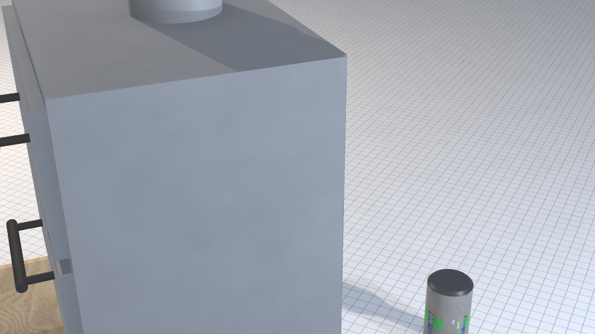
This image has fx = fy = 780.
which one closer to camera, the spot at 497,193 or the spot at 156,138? the spot at 156,138
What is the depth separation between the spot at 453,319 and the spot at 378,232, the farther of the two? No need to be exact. roughly 0.4 m
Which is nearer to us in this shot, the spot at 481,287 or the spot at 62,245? the spot at 62,245
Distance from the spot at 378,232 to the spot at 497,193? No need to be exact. roughly 0.3 m
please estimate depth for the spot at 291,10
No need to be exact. roughly 2.9 m
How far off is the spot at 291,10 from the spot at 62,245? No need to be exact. roughly 2.3 m
